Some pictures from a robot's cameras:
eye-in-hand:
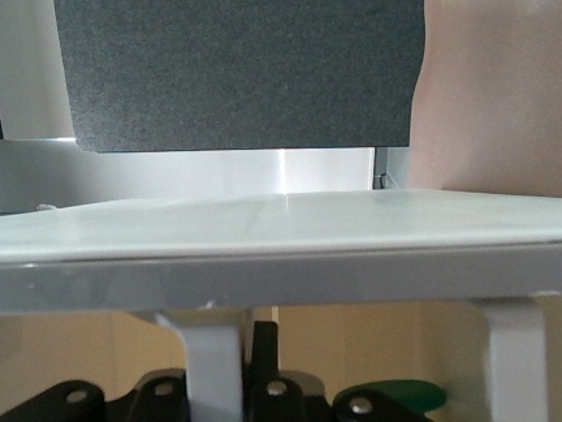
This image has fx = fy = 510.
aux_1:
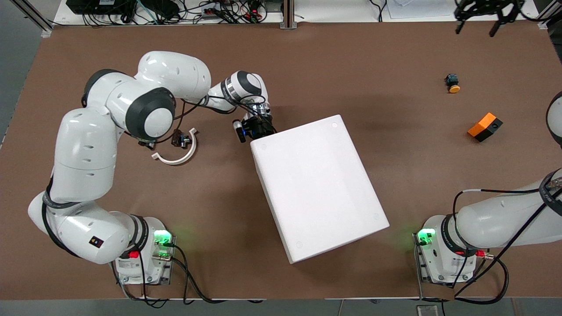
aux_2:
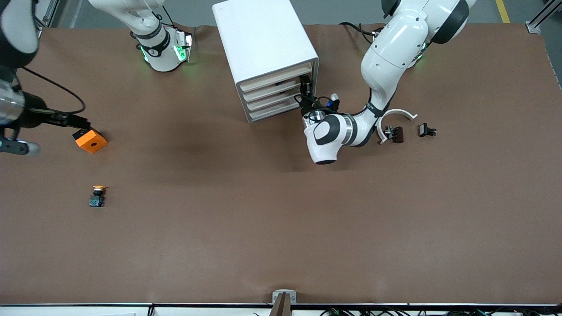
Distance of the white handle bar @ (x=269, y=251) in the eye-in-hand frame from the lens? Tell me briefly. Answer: I'd estimate 10.1 centimeters.
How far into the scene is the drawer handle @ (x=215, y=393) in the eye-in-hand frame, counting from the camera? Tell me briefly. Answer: Estimated at 11.1 centimeters.
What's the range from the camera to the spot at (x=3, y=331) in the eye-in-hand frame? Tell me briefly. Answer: Close to 13.4 centimeters.
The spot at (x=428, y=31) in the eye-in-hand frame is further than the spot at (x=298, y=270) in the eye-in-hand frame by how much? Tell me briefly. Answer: It's 37.2 centimeters farther away.
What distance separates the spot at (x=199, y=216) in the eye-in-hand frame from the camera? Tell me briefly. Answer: It's roughly 19.2 centimeters from the lens.
